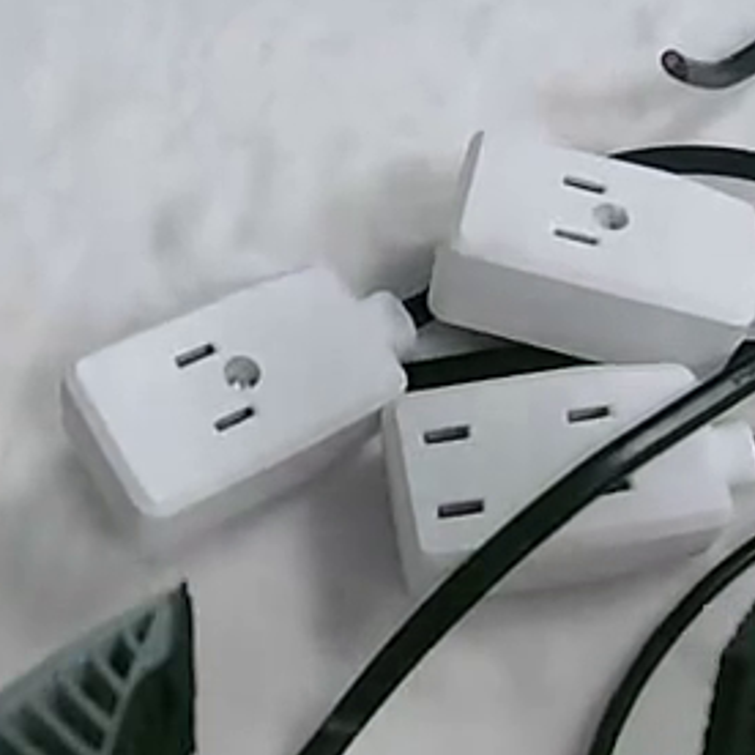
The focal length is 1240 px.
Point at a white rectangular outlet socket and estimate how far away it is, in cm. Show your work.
Position in the image: (201, 414)
Endpoints: (90, 467), (383, 332)
Size in pixels = √((383 - 90)² + (467 - 332)²) = 323 px
Real size ≈ 4.5 cm
Distance = focal length · real size / size in pixels = 1240 · 4.5 / 323 = 17.3 cm
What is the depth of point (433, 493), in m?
0.164
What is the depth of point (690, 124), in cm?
19.9
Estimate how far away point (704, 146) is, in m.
0.193
